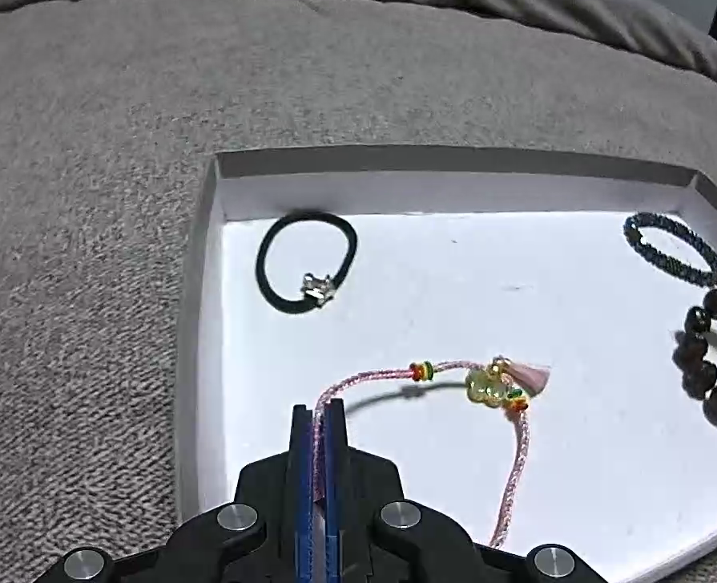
Find the depth of the white tray at pixel x=200, y=282. Report lengths in mm. Return JSON.
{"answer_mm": 153}
Give me the range from the camera to the point at x=235, y=273. Report lengths in mm. Return JSON.
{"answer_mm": 194}
Can you tell how far the point at x=310, y=31 is from the camera, in mm? Return JSON.
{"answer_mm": 434}
Is the point at x=695, y=480 in excess of 70 mm from the lens? Return JSON.
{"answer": true}
camera to the point at x=129, y=2 distance pls
Report lengths in mm. Return JSON.
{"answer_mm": 474}
In terms of depth, which comes first from the camera: the point at x=689, y=18 or the point at x=136, y=286? Return JSON.
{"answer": "point at x=136, y=286"}
